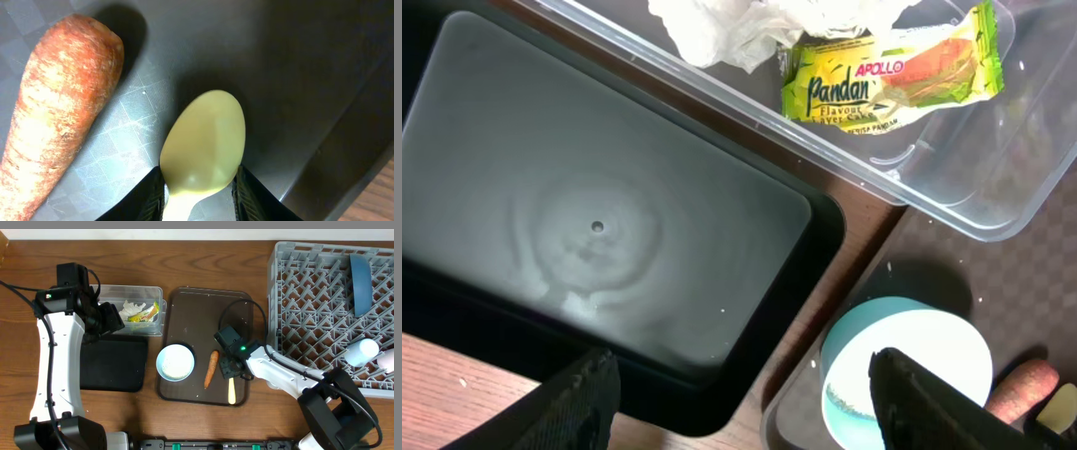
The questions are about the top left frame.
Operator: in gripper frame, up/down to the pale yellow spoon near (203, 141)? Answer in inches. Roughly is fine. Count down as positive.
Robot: -1
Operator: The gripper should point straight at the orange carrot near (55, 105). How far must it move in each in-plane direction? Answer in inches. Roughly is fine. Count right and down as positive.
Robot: (-2, -2)
